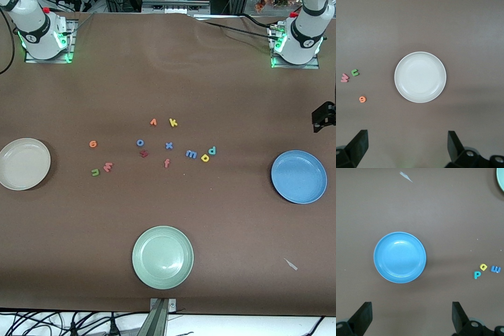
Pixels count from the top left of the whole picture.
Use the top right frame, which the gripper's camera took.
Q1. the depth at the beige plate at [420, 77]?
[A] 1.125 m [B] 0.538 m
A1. [B]

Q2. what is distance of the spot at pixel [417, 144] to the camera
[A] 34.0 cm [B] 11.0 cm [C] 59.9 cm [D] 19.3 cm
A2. [C]

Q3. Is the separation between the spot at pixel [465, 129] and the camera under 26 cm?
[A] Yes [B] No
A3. [B]

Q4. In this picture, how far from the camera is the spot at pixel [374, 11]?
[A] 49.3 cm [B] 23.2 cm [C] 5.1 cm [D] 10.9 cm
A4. [A]

